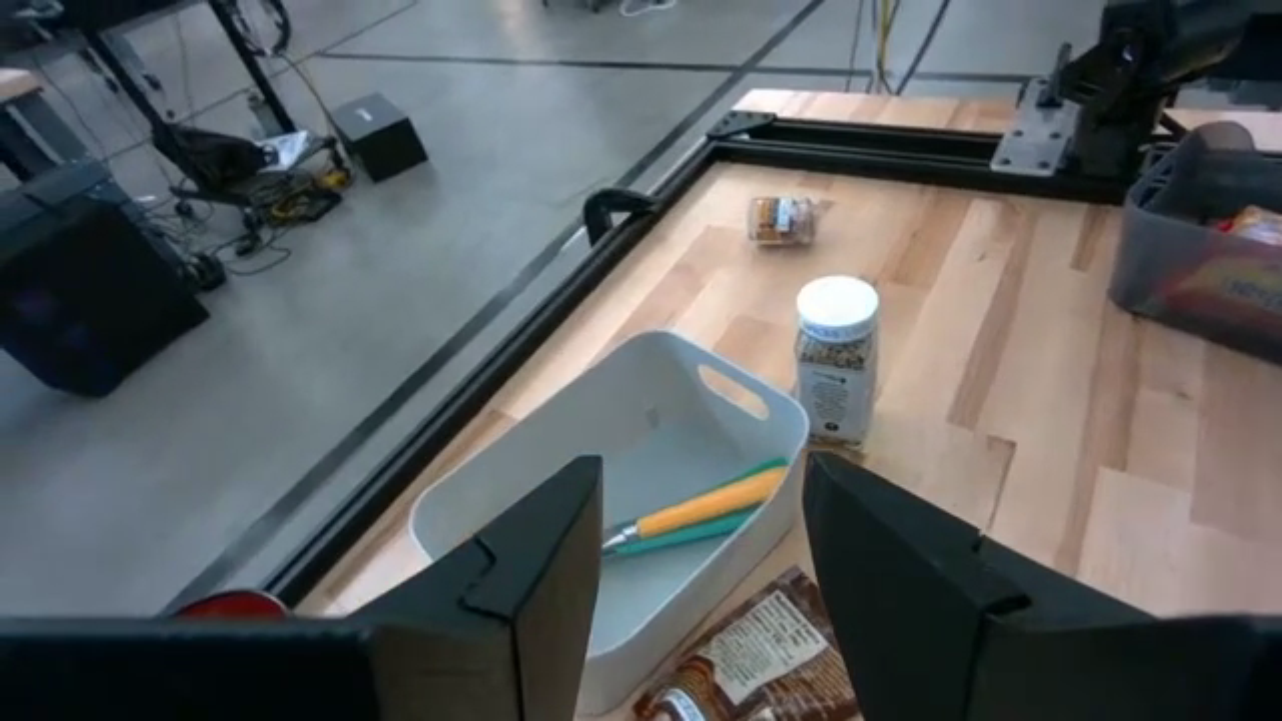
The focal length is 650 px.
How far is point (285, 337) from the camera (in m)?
2.21
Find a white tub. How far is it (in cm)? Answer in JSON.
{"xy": [642, 471], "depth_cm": 43.5}
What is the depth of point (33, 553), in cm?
170.3
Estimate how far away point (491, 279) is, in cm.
221.7
